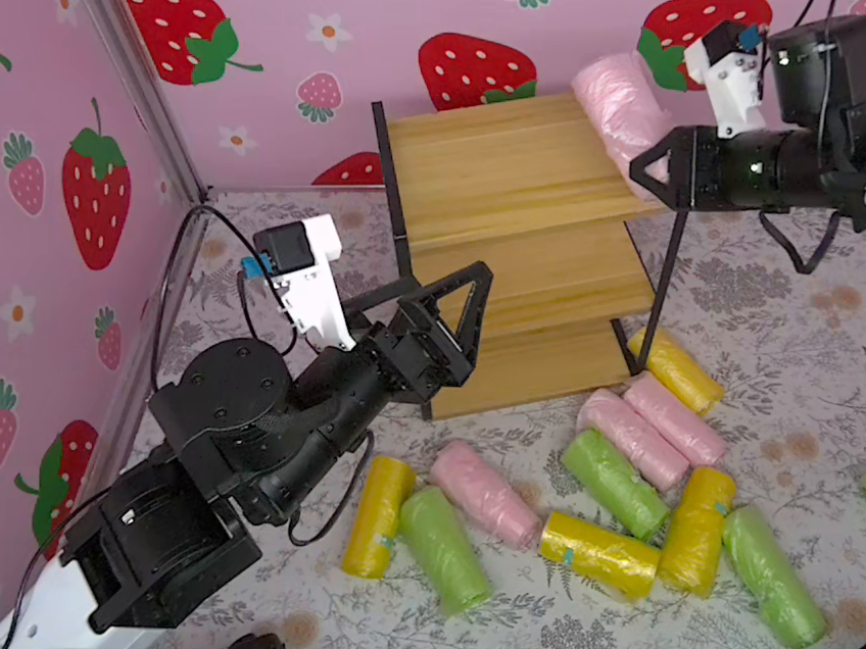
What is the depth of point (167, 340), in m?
1.063
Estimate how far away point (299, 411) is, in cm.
42.3
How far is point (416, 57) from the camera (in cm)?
109.0
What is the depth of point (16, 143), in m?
0.830
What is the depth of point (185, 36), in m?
1.050
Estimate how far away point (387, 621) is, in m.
0.817
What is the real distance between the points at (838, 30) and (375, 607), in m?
0.735
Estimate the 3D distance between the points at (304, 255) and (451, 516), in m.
0.497
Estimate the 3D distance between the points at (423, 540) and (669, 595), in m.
0.283
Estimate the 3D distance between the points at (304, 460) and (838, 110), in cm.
40.0
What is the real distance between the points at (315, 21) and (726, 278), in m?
0.702
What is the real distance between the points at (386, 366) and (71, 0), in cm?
76.6
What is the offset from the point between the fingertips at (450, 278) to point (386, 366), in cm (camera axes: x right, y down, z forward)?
-3.5, 5.6, -8.3
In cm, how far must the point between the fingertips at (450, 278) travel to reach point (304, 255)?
12.2
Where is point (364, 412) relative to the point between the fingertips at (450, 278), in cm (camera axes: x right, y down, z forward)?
-5.0, 8.6, -8.1
